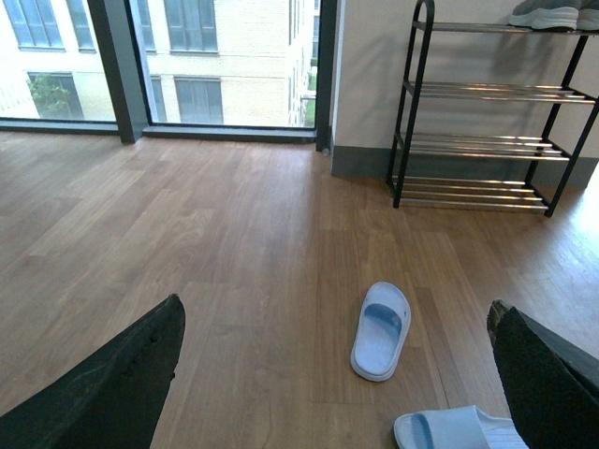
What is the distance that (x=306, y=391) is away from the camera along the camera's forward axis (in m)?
0.64

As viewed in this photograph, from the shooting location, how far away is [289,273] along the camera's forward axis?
89.7cm

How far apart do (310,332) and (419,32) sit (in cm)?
90.2

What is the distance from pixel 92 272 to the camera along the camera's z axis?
0.90m

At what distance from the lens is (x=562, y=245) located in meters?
1.00

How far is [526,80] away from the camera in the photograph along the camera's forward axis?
3.608 ft

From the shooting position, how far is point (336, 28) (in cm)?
130.9

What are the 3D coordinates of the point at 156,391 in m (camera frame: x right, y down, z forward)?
(-0.033, 0.038, 0.086)

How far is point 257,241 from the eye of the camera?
1004 millimetres

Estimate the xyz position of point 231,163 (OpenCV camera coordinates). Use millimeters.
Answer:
(-260, -255, 1441)

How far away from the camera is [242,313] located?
78.8 cm

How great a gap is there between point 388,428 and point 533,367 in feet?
1.93

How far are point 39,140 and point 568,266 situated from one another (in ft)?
6.63

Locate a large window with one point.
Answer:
[188, 56]

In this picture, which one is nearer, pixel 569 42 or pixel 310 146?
pixel 569 42

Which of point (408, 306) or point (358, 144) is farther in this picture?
point (358, 144)

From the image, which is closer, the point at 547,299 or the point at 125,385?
the point at 125,385

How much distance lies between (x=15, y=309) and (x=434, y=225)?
3.445 feet
